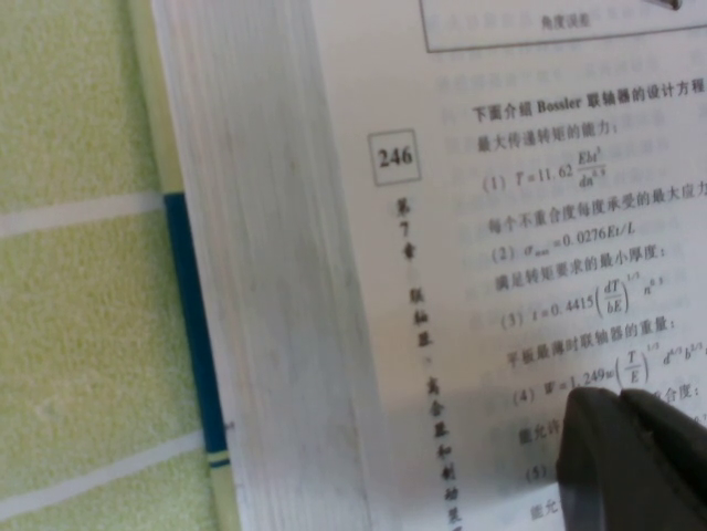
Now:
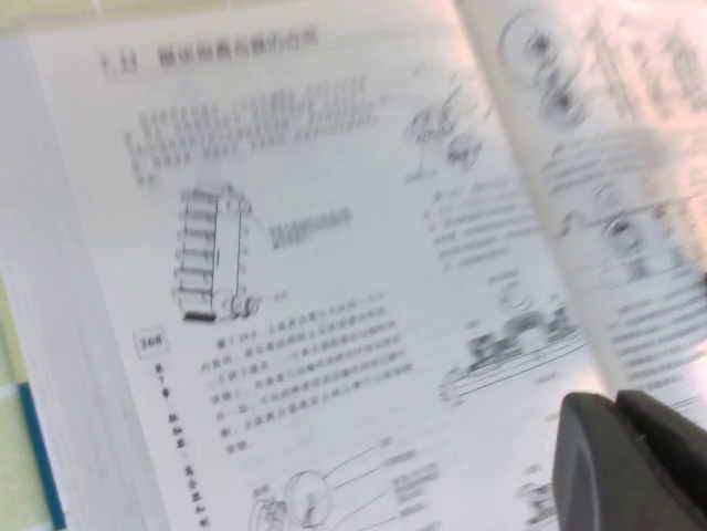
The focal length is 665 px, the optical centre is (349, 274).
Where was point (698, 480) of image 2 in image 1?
on the gripper
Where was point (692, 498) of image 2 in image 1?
on the gripper
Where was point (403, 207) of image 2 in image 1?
out of view
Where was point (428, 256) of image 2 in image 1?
out of view
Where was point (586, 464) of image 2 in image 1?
on the gripper
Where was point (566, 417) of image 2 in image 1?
on the gripper
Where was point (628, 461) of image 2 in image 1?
on the gripper
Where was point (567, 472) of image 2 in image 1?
on the gripper
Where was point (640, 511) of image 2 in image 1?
on the gripper
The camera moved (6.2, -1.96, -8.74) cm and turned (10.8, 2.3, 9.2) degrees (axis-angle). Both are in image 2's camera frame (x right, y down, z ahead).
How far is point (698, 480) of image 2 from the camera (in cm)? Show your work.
In image 1: it moves with the camera, so can't triangulate
Depth: about 8.6 cm
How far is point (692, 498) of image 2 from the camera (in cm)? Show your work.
In image 1: it moves with the camera, so can't triangulate
Depth: about 8.5 cm
